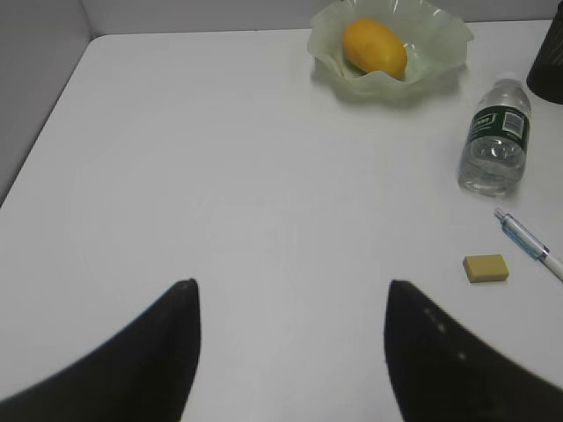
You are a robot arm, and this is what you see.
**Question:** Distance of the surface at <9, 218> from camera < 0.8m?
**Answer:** yep

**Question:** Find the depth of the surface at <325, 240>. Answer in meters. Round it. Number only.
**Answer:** 0.42

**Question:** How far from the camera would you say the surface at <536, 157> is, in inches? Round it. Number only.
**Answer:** 19

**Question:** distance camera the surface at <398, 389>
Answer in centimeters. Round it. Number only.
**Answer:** 11

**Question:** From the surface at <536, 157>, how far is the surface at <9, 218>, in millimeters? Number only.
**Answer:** 566

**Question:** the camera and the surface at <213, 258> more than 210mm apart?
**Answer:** yep

